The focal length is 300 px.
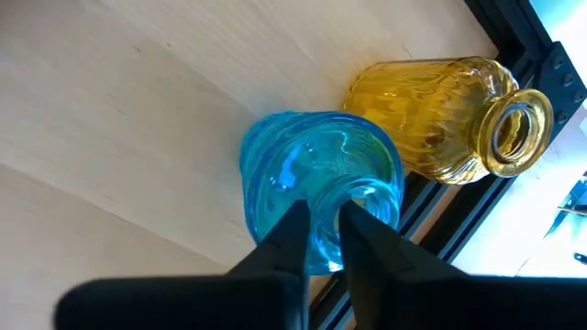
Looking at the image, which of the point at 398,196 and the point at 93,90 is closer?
the point at 398,196

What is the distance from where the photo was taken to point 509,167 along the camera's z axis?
12.0 cm

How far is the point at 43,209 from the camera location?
15.6 cm

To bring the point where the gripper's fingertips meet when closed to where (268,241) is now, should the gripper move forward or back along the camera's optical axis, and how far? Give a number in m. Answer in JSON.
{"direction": "back", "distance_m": 0.038}

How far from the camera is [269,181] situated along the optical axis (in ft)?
0.374

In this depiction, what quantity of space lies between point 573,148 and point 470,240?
0.432 ft

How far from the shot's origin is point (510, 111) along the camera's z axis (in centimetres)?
11.5

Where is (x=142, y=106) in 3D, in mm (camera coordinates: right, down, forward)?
(-80, -31, 158)

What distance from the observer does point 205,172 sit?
0.579 feet

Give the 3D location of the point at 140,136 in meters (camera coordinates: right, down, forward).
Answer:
(-0.083, -0.015, 0.161)

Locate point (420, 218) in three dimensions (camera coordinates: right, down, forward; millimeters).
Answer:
(92, 39, 215)

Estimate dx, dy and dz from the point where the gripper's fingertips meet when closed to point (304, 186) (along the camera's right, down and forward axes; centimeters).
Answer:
(-0.6, -1.0, 0.4)

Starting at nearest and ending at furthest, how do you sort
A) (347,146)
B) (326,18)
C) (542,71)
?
(347,146) → (326,18) → (542,71)

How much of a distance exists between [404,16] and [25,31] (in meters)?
0.203

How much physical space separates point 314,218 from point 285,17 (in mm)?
120

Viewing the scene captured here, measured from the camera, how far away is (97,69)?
0.147 metres

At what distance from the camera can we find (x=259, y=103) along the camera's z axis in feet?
0.576

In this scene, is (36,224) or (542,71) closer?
(36,224)

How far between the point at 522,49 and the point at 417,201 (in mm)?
127

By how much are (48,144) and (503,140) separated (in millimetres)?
211

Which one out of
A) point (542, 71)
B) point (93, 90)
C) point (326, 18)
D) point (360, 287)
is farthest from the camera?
point (542, 71)

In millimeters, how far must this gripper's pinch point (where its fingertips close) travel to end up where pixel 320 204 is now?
4

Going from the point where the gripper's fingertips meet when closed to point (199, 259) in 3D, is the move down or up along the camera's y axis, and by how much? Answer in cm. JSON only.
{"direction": "down", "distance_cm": 4.3}

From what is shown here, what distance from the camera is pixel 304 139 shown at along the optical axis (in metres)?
0.115

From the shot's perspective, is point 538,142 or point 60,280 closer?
point 538,142

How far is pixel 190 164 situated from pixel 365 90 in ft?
0.365

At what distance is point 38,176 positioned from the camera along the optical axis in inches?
5.95
